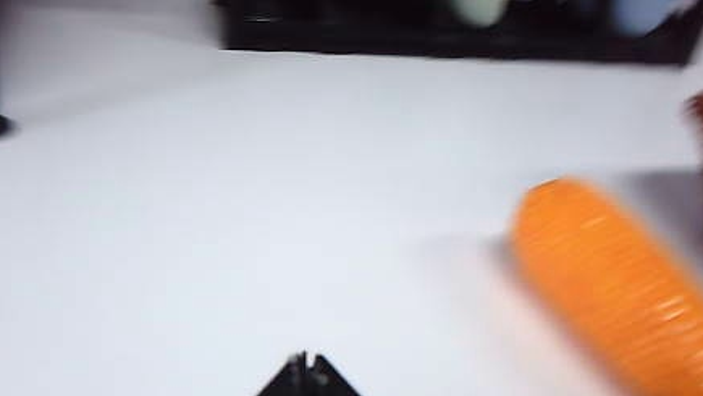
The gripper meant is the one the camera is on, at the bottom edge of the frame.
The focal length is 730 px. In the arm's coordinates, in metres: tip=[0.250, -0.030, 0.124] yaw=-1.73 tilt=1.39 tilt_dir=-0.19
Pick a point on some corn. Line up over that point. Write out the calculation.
Corn: at (637, 303)
Spot straight below the gripper: below the image
Error right in the image: about 0.138 m
Error up in the image: about 0.130 m
Image right, in the arm's axes = (cos(yaw), sin(yaw)) = (cos(-1.73), sin(-1.73)) = (-0.159, -0.987)
Image up, in the arm's axes = (-sin(yaw), cos(yaw)) = (0.987, -0.159)
Move = error right * image right + error up * image up = 0.138 * (-0.159, -0.987) + 0.130 * (0.987, -0.159) = (0.106, -0.157) m
Goal = tip + move = (0.250, -0.030) + (0.106, -0.157) = (0.356, -0.187) m
Distance to move = sqrt(0.106^2 + (-0.157)^2) = 0.189 m
Already lined up (within 0.02 m)? 0.189 >= 0.02, so no
